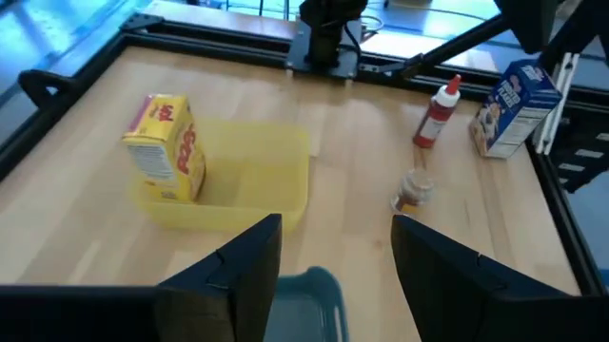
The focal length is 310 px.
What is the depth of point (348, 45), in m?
0.569
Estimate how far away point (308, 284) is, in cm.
30.7
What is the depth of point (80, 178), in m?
0.391
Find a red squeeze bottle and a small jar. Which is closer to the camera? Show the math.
Red squeeze bottle: at (442, 104), depth ≈ 40.8 cm
Small jar: at (413, 195), depth ≈ 36.1 cm
Compare the depths: 36.1 < 40.8
Closer: small jar
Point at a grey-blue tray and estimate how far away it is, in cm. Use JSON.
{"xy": [307, 319], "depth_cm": 31.1}
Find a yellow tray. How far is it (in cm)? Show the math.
Position in the image: (257, 151)
Edges: (219, 230), (225, 121)
Size in the image = √((225 − 219)² + (230 − 121)²) = 109 px
Physical size ≈ 13.3 cm
Depth = focal length × physical size ÷ size in the image = 310 × 13.3 ÷ 109 = 37.8 cm
